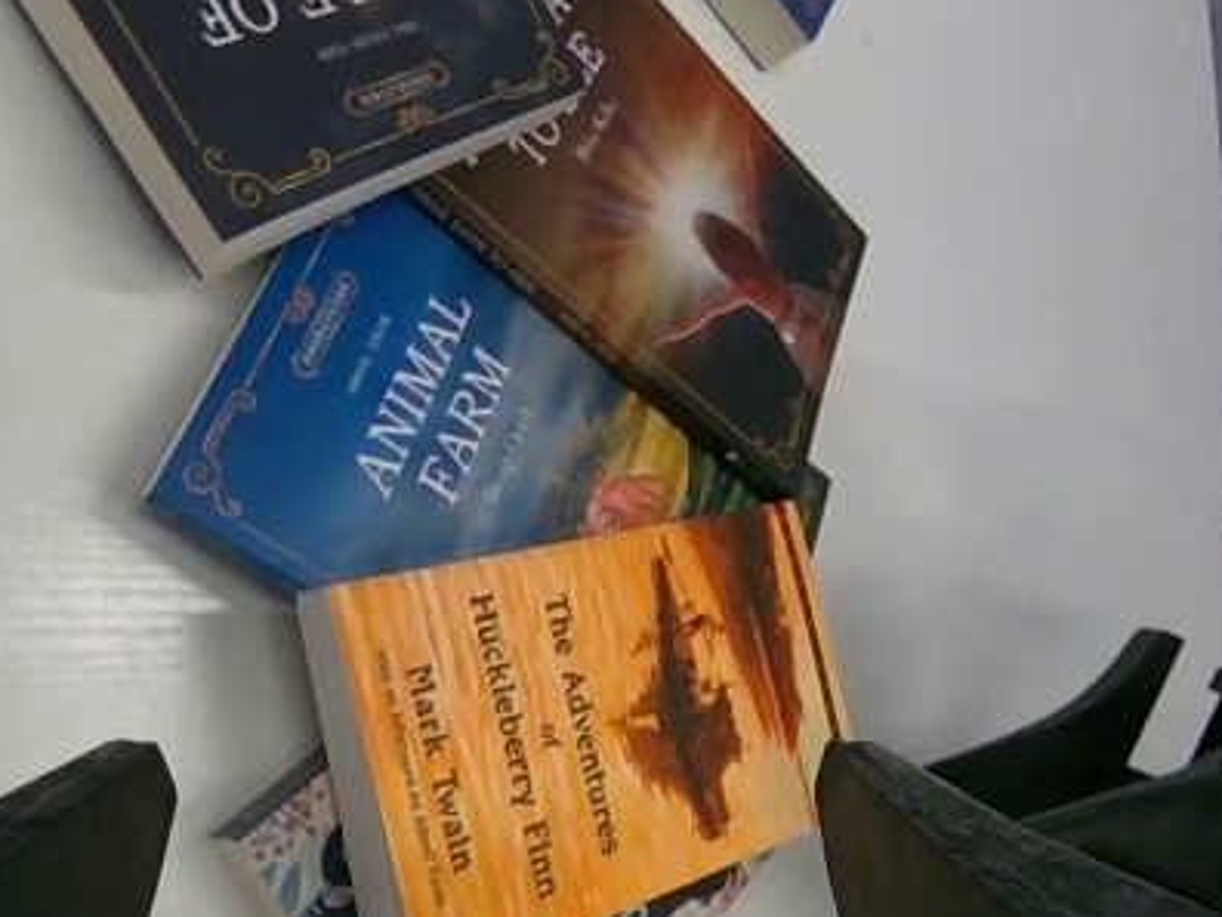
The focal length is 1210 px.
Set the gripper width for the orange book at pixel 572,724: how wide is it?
4.1 inches.

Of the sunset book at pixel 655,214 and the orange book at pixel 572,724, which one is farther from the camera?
The sunset book.

